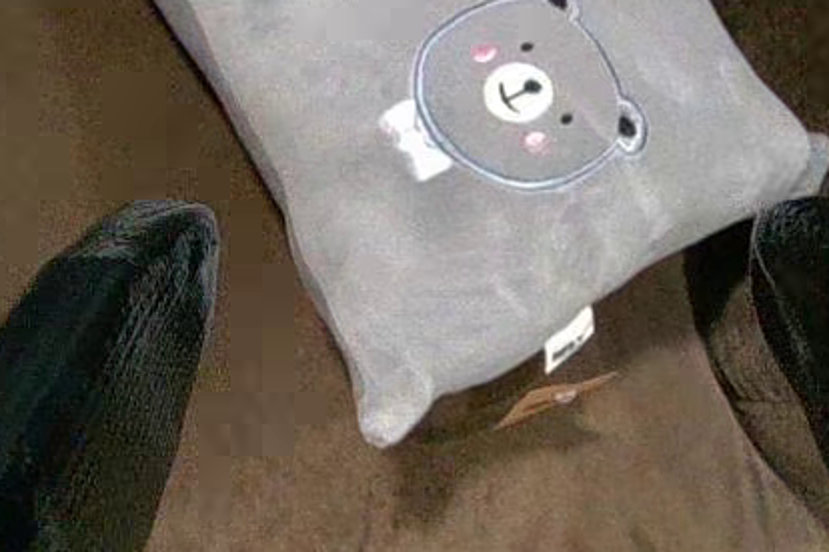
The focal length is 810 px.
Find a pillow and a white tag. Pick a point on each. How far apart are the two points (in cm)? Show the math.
Pillow: at (495, 107), depth ≈ 26.2 cm
White tag: at (579, 329), depth ≈ 27.0 cm
Gap in the image plane ≈ 7.9 cm
Depth gap = 27.0 − 26.2 = 0.8 cm
Distance = √(gap in the image plane² + depth gap²) = √(7.9² + 0.8²) = 7.9 cm
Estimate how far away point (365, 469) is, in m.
0.315
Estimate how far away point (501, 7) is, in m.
0.282
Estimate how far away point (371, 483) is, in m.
0.313
